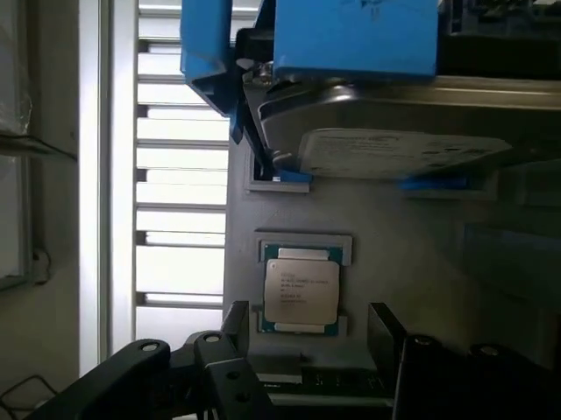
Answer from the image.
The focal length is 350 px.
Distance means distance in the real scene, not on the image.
Prompt: I'd like to know the distance between point [155, 336] and point [358, 103]. Tell me briefly.
Response: Just about 21.0 centimetres.

Prompt: Depth of point [155, 336] from the viewer? Tell me briefly.
Response: 22.3 centimetres or so.

Prompt: How far would I have to move to get from point [60, 342] to point [424, 197] in a straight line? Tell me briefly.
Response: Around 123.4 centimetres, point to point.

Prompt: Between point [412, 228] and point [91, 334], what's the distance? Tell me briefly.
Response: Around 21.4 centimetres.

Prompt: Estimate the camera's range to point [424, 197]. Tell me briefly.
Response: It's 19.6 centimetres away.

